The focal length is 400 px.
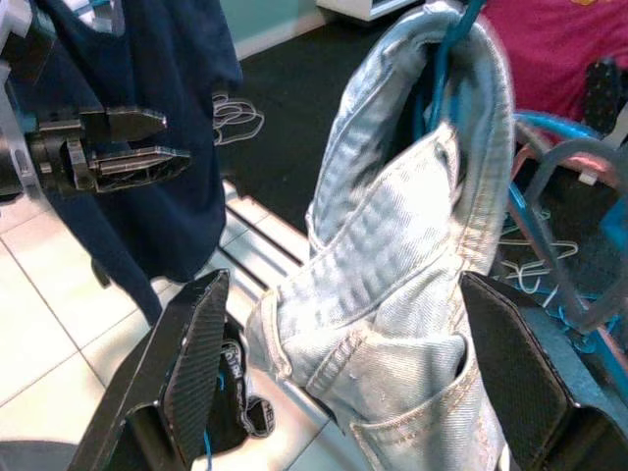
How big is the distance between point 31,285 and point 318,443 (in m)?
0.83

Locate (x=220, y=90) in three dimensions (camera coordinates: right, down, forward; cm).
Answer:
(-13.9, -20.9, 59.7)

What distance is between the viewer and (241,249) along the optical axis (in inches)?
43.69

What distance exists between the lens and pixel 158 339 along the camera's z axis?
0.08 metres

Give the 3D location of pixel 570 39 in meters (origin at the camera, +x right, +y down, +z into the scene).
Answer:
(0.644, -0.477, 0.997)

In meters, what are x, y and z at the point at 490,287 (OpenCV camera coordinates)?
(0.044, 0.014, 0.100)

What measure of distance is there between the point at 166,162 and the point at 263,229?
86.9 cm

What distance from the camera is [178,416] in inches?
2.85

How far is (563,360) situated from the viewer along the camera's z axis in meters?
0.07

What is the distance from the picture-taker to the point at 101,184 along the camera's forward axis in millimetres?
282

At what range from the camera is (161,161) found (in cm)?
29.4

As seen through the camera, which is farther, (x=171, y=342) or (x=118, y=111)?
(x=118, y=111)

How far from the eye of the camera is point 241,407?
0.84 m

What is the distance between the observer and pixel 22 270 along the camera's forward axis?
106.4cm

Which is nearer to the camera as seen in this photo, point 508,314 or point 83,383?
point 508,314

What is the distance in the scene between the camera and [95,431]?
6.5 cm

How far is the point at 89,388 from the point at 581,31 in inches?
56.57

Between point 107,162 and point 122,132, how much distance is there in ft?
0.24

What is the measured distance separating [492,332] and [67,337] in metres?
1.09

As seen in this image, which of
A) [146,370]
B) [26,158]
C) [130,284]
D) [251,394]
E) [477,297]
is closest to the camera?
[146,370]

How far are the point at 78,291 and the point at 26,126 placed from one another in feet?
2.94

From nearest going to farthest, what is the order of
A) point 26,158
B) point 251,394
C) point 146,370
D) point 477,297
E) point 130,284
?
point 146,370, point 477,297, point 26,158, point 130,284, point 251,394
